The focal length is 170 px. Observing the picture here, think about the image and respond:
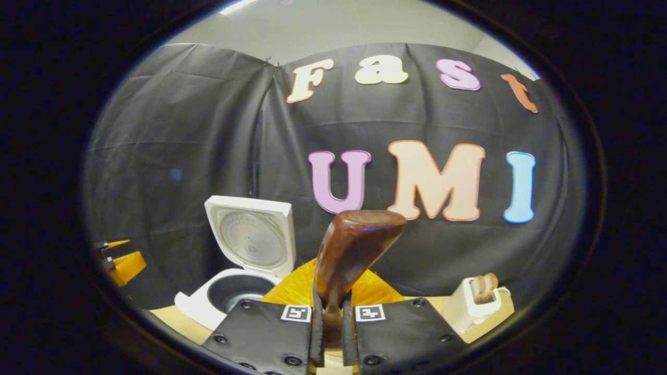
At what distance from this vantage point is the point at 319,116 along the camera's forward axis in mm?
672

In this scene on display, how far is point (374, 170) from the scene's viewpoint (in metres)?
0.60

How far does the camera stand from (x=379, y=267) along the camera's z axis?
24.24 inches

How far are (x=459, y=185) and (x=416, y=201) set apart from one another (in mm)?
182

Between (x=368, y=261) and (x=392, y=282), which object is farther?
(x=392, y=282)

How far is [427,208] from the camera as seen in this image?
0.54 m

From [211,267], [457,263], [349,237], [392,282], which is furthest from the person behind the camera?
[211,267]

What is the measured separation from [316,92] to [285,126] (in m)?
0.25

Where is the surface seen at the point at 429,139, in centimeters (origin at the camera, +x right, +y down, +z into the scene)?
(35.1, -22.0, 51.2)

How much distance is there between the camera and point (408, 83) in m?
0.51

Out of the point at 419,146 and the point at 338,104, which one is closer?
the point at 419,146

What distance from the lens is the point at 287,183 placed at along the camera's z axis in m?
0.76

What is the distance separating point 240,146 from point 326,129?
0.48 metres

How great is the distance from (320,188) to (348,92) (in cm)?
50.0

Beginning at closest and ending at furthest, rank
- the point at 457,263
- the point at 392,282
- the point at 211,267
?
1. the point at 457,263
2. the point at 392,282
3. the point at 211,267

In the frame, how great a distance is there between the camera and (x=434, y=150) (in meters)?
0.51

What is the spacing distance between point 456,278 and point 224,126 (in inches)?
57.28

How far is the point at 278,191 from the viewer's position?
779mm

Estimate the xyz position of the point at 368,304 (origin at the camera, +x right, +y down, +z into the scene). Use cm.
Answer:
(2.0, 7.5, 7.5)

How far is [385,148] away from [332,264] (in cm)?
58.8

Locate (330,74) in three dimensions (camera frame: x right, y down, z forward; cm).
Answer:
(-1.9, -66.0, 62.9)

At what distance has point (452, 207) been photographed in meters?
0.49

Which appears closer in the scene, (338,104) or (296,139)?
(338,104)
